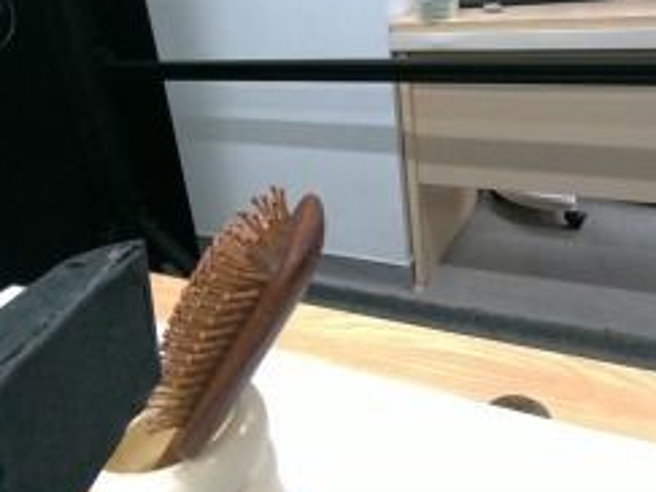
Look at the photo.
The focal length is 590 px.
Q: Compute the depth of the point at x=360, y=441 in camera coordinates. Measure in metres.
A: 0.41 meters
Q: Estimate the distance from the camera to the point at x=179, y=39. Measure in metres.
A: 1.65 meters
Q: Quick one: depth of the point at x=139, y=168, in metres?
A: 1.61 meters
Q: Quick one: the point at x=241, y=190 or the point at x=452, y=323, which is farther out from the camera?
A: the point at x=241, y=190
